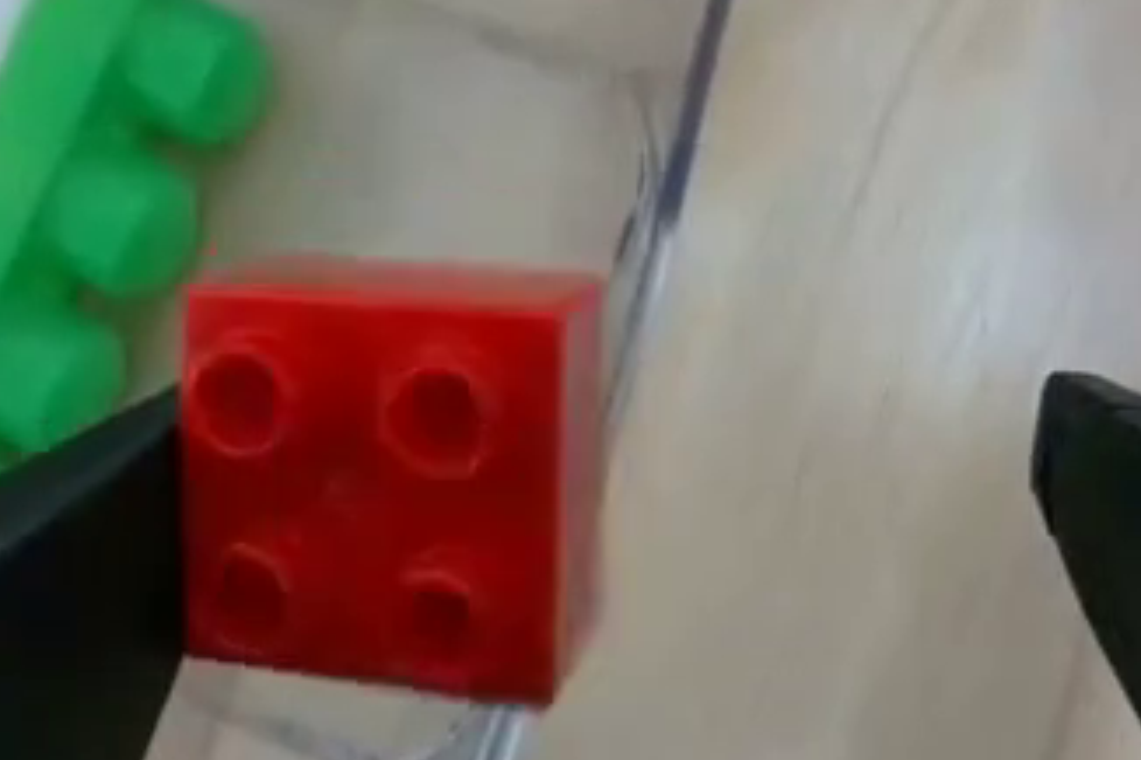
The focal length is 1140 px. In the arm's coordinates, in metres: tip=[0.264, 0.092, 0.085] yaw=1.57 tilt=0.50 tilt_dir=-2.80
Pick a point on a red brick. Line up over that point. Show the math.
Red brick: pixel (390, 481)
Spot straight below the gripper: (639, 423)
Gap right in the picture ~ -0.017 m
Gap up in the picture ~ -0.003 m
Picture right, in the arm's axes = (cos(yaw), sin(yaw)) = (cos(1.57), sin(1.57)) = (0.001, 1.000)
Picture up, in the arm's axes = (-sin(yaw), cos(yaw)) = (-1.000, 0.001)
Move = gap right * picture right + gap up * picture up = -0.017 * (0.001, 1.000) + (-0.003) * (-1.000, 0.001) = (0.003, -0.017) m
New position = tip + move = (0.264, 0.092) + (0.003, -0.017) = (0.267, 0.075) m
Distance to move = sqrt(0.003**2 + (-0.017)**2) = 0.017 m
Lined up to begin with (within 0.02 m)? 0.017 < 0.02, so yes
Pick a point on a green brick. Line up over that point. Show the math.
Green brick: pixel (29, 232)
Spot straight below the gripper: (639, 423)
Gap right in the picture ~ -0.113 m
Gap up in the picture ~ 0.029 m
Picture right, in the arm's axes = (cos(yaw), sin(yaw)) = (cos(1.57), sin(1.57)) = (0.001, 1.000)
Picture up, in the arm's axes = (-sin(yaw), cos(yaw)) = (-1.000, 0.001)
Move = gap right * picture right + gap up * picture up = -0.113 * (0.001, 1.000) + 0.029 * (-1.000, 0.001) = (-0.029, -0.113) m
New position = tip + move = (0.264, 0.092) + (-0.029, -0.113) = (0.235, -0.021) m
Distance to move = sqrt((-0.029)**2 + (-0.113)**2) = 0.117 m
Lined up to begin with (within 0.02 m)? 0.117 >= 0.02, so no
